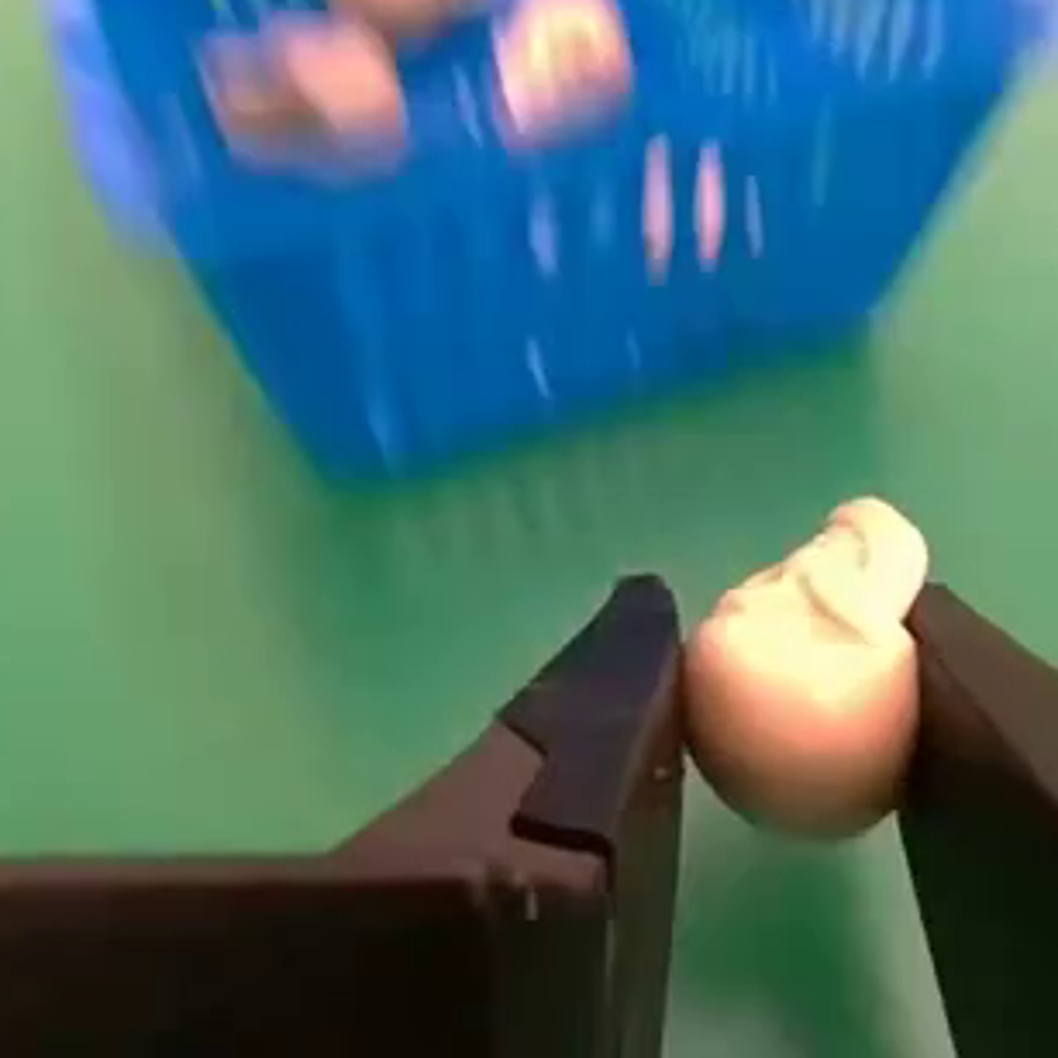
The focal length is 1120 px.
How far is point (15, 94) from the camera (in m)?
0.212
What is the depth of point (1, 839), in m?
0.120
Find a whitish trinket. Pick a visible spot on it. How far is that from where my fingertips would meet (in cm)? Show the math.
Where the fingertips would meet: at (785, 632), depth ≈ 10.9 cm
Whitish trinket: at (815, 677), depth ≈ 8.8 cm
Ahead = object depth - fingertip depth = 8.8 - 10.9 = -2.1 cm
Right of the fingertips ≈ 0.0 cm
Down from the fingertips ≈ 0.0 cm
Total distance = √(ahead² + right² + down²) = √((-2.1)² + 0.0² + 0.0²) = 2.1 cm
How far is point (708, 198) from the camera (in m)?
0.131
